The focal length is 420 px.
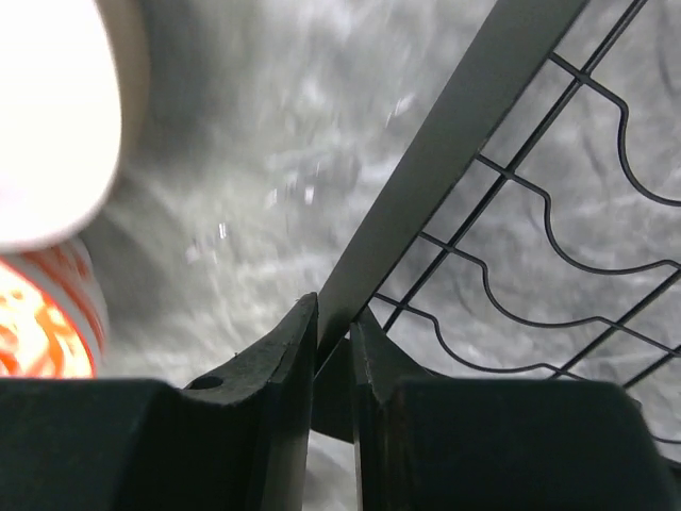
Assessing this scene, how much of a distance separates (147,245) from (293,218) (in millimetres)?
77

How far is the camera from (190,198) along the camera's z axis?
0.626 feet

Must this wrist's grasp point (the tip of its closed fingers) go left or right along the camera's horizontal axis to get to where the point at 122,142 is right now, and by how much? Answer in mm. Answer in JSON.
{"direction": "left", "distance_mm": 56}

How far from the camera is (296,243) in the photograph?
202 millimetres

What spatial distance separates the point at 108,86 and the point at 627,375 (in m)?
0.288

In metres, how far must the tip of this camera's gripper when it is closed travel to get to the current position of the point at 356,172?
0.061

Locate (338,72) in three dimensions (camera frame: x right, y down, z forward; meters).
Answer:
(-0.004, -0.067, 0.155)

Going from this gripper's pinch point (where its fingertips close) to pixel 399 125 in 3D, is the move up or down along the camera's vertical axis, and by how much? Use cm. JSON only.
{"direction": "up", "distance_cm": 6.9}

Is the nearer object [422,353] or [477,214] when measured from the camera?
[477,214]

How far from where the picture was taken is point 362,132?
0.552 ft

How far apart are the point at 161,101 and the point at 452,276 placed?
152 millimetres

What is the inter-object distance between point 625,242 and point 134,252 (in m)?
0.237

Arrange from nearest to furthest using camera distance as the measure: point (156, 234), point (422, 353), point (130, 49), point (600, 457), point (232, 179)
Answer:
point (600, 457), point (130, 49), point (232, 179), point (156, 234), point (422, 353)

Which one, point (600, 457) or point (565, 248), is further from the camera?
point (565, 248)

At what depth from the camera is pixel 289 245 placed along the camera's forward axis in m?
0.203

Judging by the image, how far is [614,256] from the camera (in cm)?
19.6

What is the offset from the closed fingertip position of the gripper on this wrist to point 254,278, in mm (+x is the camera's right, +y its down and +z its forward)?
(-43, -6, 67)

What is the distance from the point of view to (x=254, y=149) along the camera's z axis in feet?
0.574

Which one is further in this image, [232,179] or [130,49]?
[232,179]

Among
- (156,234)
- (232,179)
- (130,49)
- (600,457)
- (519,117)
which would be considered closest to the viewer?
(600,457)

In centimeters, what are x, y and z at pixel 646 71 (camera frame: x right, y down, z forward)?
(10.7, -6.5, 14.9)

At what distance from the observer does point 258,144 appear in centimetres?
17.4

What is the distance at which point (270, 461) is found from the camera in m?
0.062

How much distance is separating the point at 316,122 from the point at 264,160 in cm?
2.8

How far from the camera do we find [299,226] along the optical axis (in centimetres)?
19.6

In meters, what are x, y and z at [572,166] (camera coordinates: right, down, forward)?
(0.092, -0.036, 0.171)
